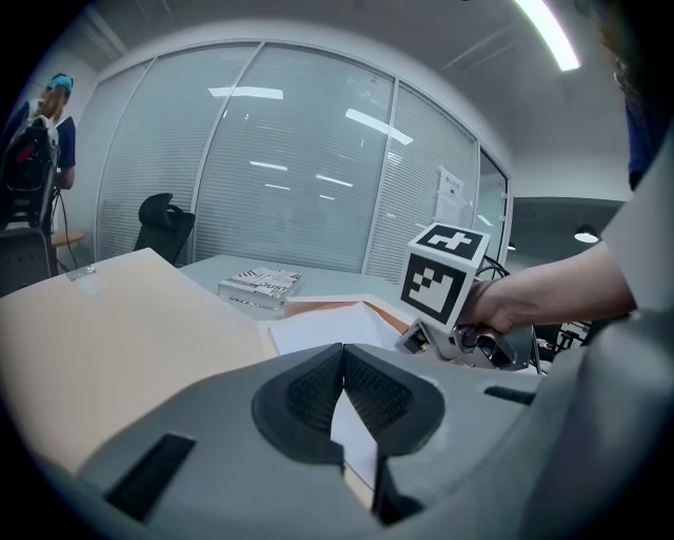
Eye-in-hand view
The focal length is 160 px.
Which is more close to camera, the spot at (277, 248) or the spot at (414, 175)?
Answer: spot at (277, 248)
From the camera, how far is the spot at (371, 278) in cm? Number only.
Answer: 92.8
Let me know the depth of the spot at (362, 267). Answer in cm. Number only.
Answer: 102.8
